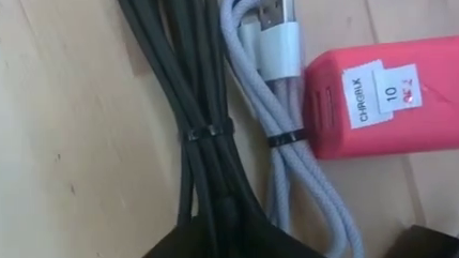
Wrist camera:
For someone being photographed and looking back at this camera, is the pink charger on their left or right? Left.
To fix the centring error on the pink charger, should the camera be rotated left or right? Right.
